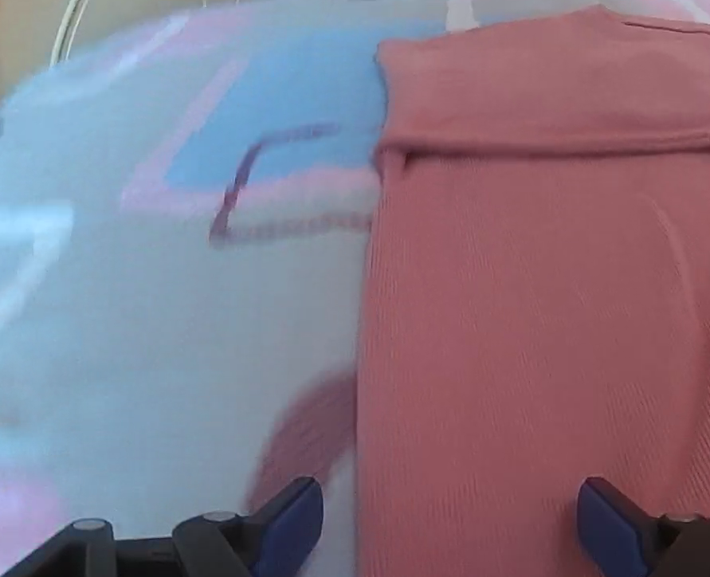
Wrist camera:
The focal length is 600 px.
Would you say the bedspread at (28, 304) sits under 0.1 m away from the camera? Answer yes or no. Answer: no
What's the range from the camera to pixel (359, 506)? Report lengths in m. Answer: 0.156
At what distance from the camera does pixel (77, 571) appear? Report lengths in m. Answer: 0.083
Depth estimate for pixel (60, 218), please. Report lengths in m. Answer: 0.333
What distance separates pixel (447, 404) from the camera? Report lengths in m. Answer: 0.175
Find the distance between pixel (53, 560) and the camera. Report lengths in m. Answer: 0.080
